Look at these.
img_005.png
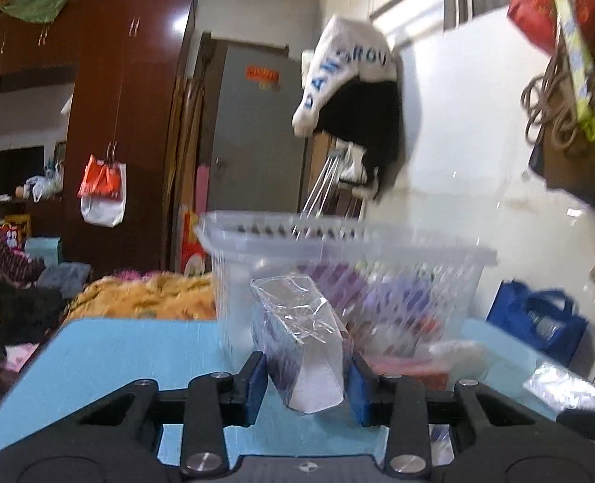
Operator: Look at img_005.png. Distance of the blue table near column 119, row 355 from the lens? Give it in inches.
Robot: 11.2
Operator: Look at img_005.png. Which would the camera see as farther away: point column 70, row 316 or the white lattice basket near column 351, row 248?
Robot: point column 70, row 316
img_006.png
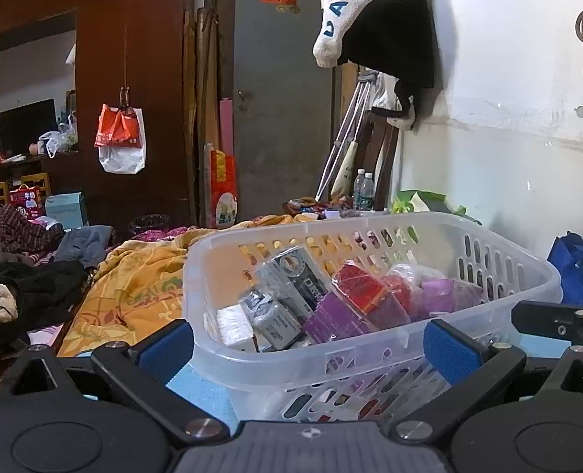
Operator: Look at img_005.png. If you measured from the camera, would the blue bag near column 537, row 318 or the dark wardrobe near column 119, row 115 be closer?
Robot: blue bag
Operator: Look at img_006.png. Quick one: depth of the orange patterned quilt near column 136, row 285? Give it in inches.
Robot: 39.6
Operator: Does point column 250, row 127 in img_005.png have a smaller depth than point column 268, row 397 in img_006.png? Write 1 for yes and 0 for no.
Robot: 0
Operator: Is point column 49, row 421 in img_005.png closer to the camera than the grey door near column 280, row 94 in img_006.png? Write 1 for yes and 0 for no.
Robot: 1
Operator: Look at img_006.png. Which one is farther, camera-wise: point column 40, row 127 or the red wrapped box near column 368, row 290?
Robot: point column 40, row 127
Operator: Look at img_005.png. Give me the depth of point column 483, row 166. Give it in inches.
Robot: 37.9
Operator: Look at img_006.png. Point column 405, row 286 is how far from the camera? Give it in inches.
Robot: 11.4
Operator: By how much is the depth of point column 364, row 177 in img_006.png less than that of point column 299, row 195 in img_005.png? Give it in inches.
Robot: 50.1
